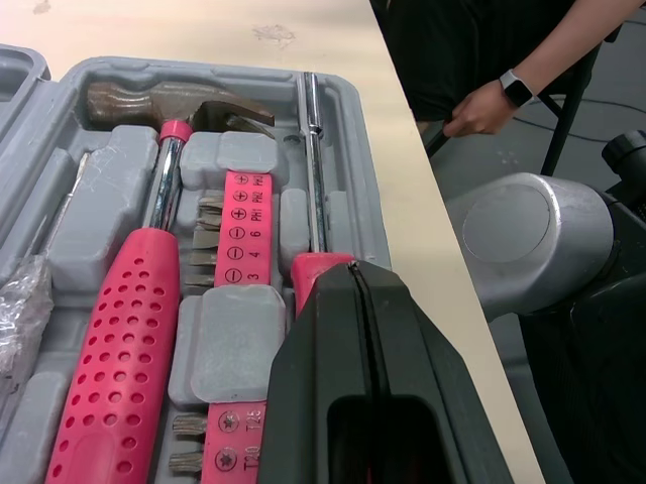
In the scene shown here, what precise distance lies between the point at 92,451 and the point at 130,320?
0.100 ft

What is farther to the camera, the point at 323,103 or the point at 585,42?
the point at 585,42

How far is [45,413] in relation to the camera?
0.304 ft

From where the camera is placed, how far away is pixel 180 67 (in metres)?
0.166

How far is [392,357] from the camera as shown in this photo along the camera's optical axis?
6.2 cm

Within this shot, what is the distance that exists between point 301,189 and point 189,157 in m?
0.041

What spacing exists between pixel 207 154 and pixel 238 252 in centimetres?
4.4

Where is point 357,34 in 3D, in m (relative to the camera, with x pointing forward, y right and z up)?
(0.249, 0.023, 0.130)

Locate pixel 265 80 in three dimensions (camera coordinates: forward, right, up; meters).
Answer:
(0.170, -0.024, 0.069)

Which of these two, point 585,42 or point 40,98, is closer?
point 40,98

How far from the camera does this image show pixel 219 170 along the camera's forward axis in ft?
0.451

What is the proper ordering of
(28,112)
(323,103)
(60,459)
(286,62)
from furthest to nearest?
(286,62) > (323,103) > (28,112) > (60,459)

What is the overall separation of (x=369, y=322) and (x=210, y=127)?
12.1 cm

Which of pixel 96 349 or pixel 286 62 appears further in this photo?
pixel 286 62

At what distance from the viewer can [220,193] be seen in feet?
0.459

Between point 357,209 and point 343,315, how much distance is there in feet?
0.206

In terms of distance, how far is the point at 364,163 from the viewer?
143 mm

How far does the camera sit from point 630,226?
0.231 meters

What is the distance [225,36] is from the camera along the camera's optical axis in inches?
9.06

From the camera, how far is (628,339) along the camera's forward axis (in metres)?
0.189

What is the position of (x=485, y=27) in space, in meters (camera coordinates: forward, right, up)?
(0.726, 0.304, 0.394)

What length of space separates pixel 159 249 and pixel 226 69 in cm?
9.3

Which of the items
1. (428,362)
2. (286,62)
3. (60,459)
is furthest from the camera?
(286,62)
